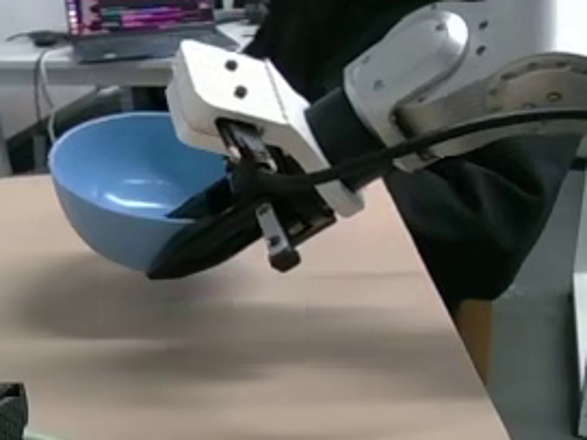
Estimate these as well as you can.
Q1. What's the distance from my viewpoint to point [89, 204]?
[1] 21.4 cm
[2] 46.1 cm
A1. 2

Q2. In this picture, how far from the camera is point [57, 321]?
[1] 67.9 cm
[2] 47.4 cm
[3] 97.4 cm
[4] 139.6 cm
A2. 2

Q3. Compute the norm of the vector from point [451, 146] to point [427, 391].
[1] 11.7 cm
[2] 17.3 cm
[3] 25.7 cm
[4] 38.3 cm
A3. 1

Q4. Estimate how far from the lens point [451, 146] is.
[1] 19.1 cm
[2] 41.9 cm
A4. 2

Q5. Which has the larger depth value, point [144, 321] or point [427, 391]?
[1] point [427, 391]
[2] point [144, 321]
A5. 2

